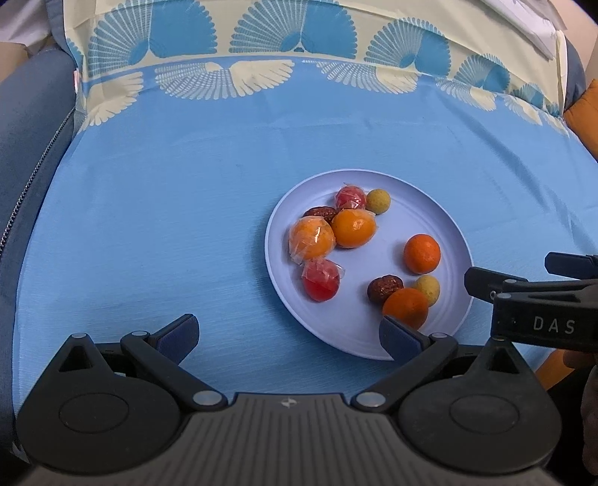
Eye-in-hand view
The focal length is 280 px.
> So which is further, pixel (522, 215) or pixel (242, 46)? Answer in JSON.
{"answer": "pixel (242, 46)"}
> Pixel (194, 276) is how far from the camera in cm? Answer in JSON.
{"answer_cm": 23.6}
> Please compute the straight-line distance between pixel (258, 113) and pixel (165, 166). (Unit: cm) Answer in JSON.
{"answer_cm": 16.4}
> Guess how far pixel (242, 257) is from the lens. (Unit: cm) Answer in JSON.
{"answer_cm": 25.0}
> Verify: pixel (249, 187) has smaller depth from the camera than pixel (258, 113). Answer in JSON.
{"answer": true}
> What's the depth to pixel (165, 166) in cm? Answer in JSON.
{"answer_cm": 31.2}
